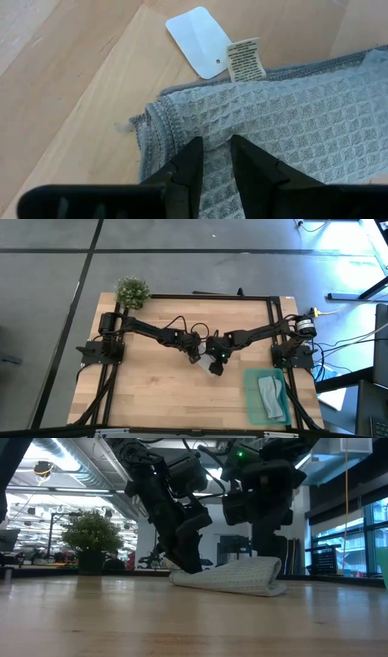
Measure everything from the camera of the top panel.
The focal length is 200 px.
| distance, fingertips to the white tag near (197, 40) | 77 millimeters |
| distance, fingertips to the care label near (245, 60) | 68 millimeters |
